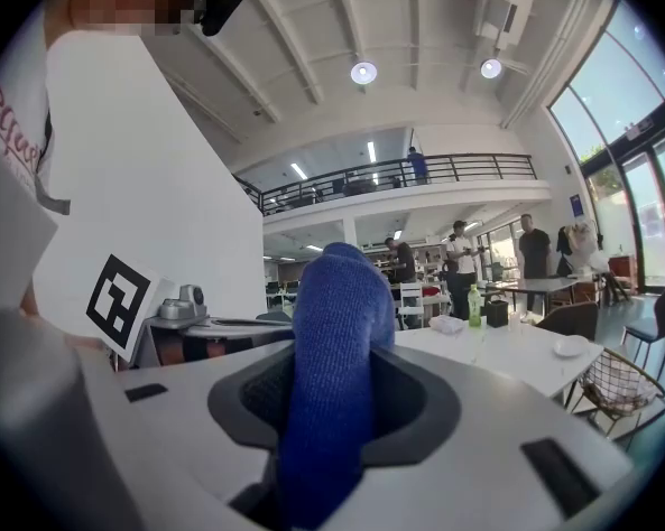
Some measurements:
i need the depth for the spot at pixel (x=301, y=146)
(in feet) 14 ft
ok so the spot at pixel (x=376, y=130) and the spot at pixel (x=301, y=234), which one is further away from the camera in this shot the spot at pixel (x=301, y=234)
checking depth order, the spot at pixel (x=295, y=170) or the spot at pixel (x=399, y=136) nearer the camera? the spot at pixel (x=399, y=136)
Guess how far the spot at pixel (x=209, y=132) is from the lens. (in feet) 13 ft
Guess how far the spot at pixel (x=413, y=266) is from the lens. (in feet) 9 ft
